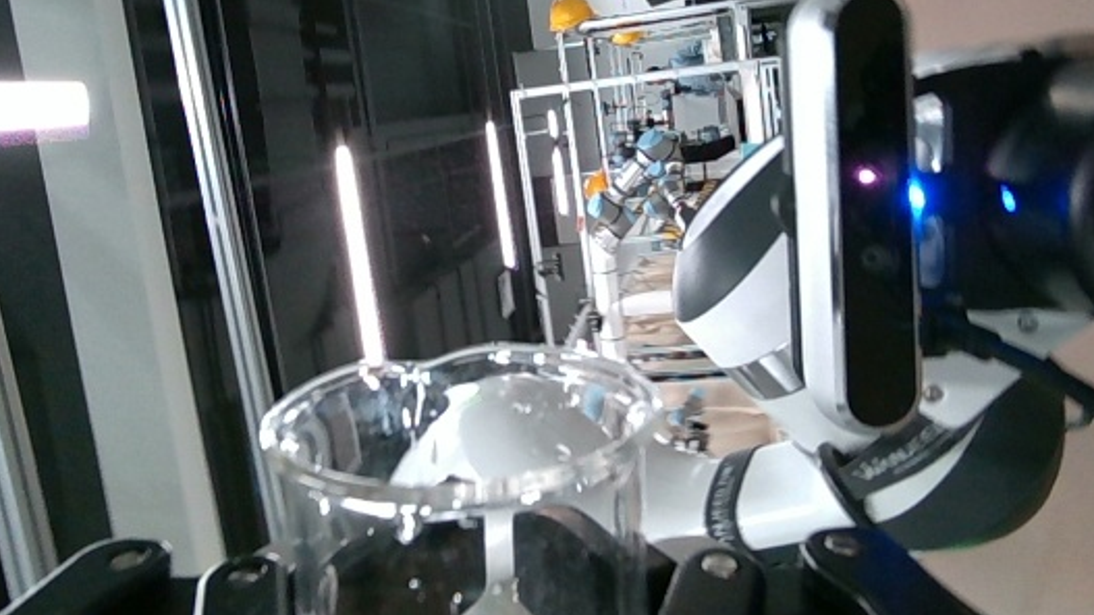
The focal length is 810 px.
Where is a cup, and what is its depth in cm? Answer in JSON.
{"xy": [461, 539], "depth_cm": 9.8}
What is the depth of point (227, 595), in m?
0.104
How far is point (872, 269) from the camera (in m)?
0.190
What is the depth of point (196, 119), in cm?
148.3
